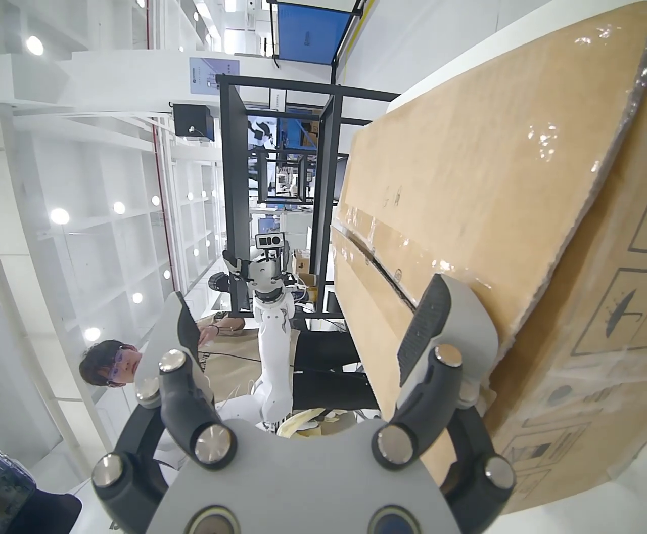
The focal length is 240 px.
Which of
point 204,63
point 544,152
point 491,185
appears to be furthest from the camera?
point 204,63

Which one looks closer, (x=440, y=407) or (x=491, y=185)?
(x=440, y=407)

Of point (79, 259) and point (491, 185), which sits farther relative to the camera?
point (79, 259)

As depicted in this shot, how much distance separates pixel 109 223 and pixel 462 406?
5.036 m

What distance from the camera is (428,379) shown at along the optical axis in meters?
0.066

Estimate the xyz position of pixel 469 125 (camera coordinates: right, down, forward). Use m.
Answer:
(0.068, -0.065, 0.104)

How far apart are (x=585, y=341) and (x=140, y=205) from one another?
571.1 centimetres

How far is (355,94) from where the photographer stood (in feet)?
2.350

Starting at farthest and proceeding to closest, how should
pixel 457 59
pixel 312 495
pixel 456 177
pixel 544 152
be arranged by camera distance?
pixel 457 59 > pixel 456 177 > pixel 544 152 > pixel 312 495

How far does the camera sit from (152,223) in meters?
4.816

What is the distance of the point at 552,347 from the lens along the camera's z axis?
79mm

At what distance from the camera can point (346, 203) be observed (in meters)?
0.304

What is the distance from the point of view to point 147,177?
15.267ft

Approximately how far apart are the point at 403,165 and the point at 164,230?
601.0cm

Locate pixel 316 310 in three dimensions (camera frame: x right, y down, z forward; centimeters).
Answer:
(-0.7, 16.4, 93.1)

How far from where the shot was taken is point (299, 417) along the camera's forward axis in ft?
3.732

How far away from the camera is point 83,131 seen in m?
3.143

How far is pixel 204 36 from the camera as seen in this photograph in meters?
4.157

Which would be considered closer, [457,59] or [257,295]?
[457,59]

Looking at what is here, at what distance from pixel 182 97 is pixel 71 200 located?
80.62 inches

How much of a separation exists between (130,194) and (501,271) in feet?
18.080

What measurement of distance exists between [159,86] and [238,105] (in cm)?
313.3

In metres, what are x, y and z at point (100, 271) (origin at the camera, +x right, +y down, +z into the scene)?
(-3.277, 0.041, 3.575)
